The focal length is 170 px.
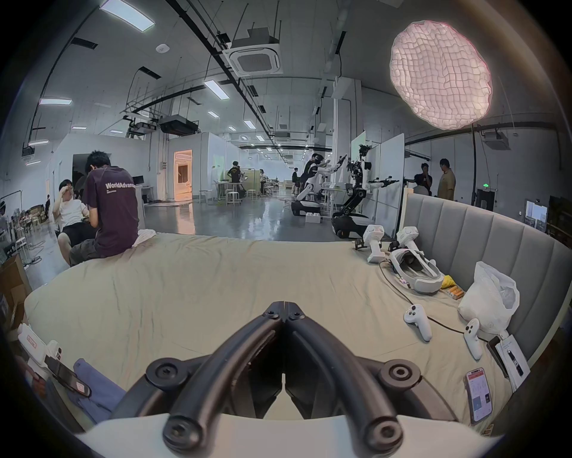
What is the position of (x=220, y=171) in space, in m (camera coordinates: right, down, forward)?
(-2.840, -2.508, 6.738)

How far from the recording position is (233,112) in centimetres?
588.8

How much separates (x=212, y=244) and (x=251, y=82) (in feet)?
22.864

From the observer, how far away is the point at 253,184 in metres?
6.690

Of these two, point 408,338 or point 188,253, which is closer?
point 408,338

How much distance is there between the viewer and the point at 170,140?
5754 mm

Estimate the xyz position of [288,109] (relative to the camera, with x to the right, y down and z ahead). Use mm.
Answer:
(100, -5400, 6416)

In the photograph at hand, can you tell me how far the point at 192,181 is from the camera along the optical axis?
6.287m

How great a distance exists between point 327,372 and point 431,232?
38.91 inches

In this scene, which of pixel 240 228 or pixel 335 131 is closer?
pixel 240 228

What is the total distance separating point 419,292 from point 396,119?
806.3 centimetres

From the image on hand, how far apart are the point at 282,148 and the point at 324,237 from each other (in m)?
5.509

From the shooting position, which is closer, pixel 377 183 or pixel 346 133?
pixel 377 183

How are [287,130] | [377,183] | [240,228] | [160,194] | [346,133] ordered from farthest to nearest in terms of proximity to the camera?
[287,130] → [160,194] → [346,133] → [240,228] → [377,183]

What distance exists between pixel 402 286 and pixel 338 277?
27.0cm

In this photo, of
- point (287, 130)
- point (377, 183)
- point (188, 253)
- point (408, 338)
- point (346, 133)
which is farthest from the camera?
point (287, 130)

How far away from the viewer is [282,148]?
6754mm

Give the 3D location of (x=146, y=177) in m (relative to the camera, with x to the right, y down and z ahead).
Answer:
(-5.910, -2.201, 5.330)

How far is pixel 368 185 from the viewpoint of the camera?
231.4cm

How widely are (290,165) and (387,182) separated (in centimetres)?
516.7

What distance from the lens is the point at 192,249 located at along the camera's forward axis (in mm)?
822

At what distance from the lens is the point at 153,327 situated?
0.306 meters

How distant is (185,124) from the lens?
4.998 m
